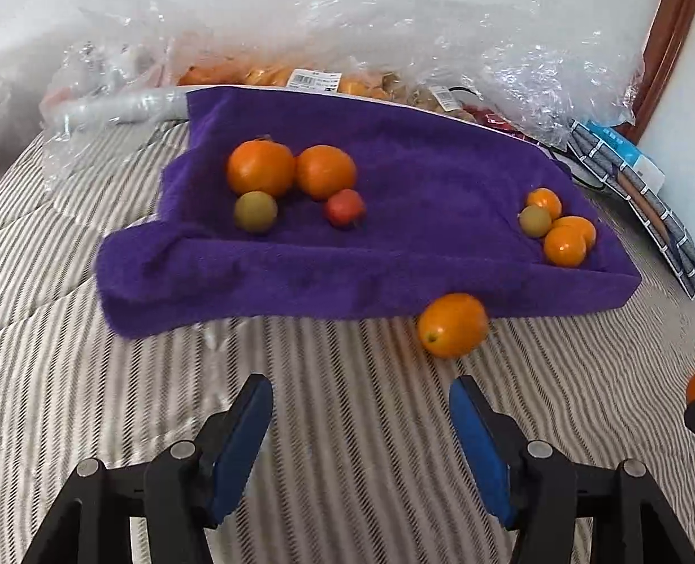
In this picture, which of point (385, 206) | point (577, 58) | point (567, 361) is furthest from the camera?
point (577, 58)

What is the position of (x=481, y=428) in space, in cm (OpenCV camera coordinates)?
(3.6, 3.9, 8.3)

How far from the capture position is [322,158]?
20.7 cm

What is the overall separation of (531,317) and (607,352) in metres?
0.073

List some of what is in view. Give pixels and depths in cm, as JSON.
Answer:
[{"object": "loose orange", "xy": [454, 324], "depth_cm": 15.3}]

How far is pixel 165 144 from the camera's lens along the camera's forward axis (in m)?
0.253

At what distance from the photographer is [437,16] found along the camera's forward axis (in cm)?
34.2

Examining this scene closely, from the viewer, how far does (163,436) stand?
4.55 inches

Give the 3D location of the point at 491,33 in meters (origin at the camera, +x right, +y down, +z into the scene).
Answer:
(0.182, -0.326, 0.336)

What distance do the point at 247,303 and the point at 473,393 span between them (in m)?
0.106

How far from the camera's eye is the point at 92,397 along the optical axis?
116 mm

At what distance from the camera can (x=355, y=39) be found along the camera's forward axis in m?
0.352

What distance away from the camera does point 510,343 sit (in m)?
0.183

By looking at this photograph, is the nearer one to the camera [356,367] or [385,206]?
[356,367]

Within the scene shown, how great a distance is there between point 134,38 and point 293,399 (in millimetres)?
336

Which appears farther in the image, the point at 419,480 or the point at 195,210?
the point at 195,210

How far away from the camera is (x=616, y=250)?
0.232 metres

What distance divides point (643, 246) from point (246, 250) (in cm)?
48.1
